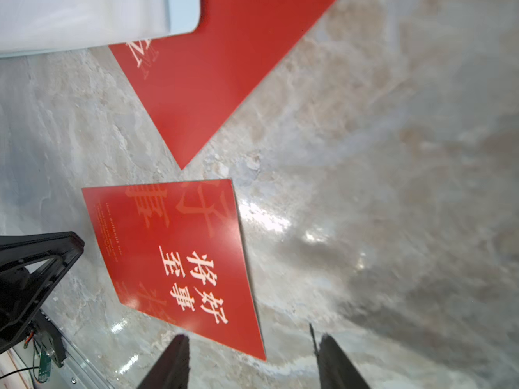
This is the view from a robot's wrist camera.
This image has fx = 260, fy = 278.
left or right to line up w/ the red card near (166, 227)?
Left, no doubt.
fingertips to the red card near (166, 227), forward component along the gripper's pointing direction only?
Roughly 0.068 m ahead of the tips.
